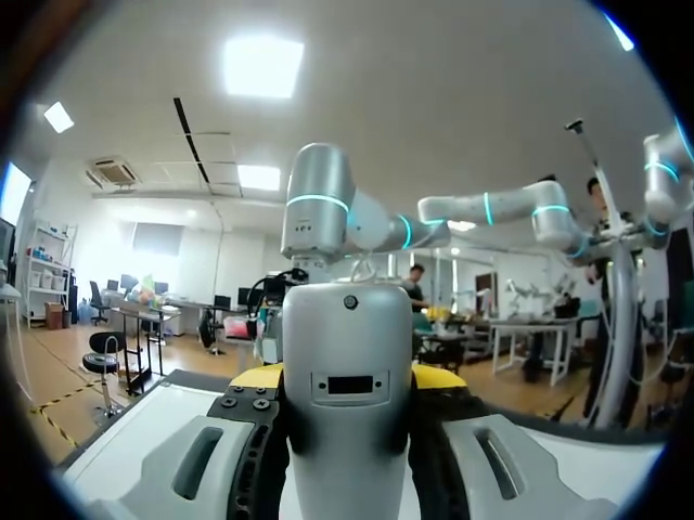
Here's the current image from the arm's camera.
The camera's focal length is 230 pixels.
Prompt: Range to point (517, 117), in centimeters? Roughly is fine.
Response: Its depth is about 139cm.

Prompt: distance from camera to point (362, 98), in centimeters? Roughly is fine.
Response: 159cm.

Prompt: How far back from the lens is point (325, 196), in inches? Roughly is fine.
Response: 12in, roughly.

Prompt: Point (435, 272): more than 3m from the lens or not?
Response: yes

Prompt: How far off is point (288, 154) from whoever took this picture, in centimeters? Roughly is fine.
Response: Its depth is about 242cm.

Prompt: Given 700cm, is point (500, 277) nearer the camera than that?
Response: yes

